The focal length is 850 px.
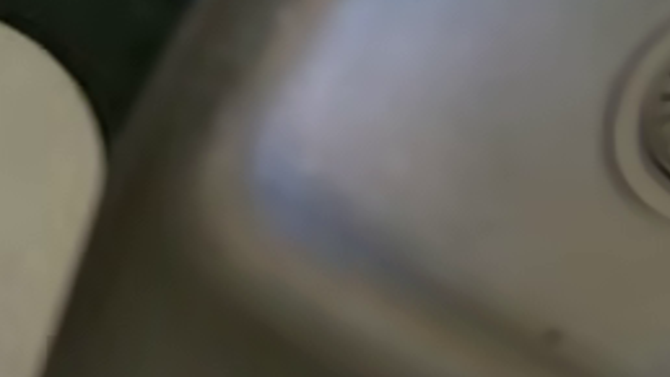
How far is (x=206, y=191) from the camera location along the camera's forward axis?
0.188 metres

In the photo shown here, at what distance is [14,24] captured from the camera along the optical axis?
0.168 m

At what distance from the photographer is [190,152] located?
0.183 meters

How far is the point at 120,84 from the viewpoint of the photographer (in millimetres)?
174

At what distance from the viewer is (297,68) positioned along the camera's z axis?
0.177 m

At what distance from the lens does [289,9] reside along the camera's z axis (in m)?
0.170

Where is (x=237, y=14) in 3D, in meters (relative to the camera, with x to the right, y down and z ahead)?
(-0.020, -0.034, 0.168)

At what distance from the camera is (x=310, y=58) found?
17.6 cm

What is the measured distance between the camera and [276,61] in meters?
0.175

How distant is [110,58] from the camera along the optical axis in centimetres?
17.2
